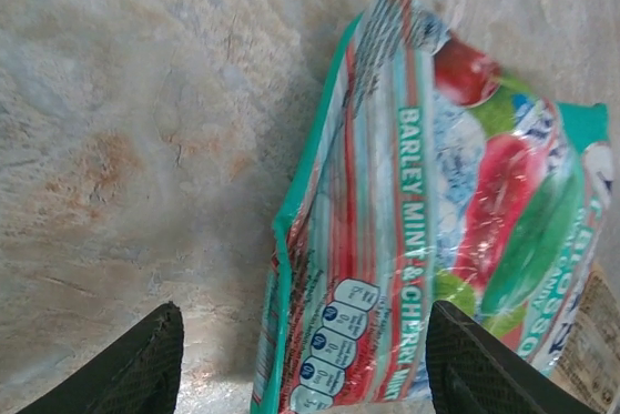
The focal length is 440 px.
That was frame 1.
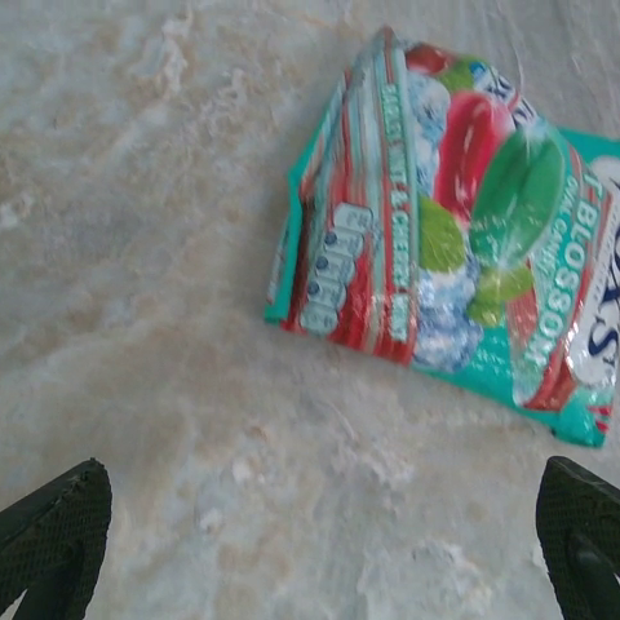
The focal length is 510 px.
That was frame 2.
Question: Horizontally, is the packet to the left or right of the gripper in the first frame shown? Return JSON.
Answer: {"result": "right"}

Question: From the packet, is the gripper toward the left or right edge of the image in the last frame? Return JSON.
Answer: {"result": "left"}

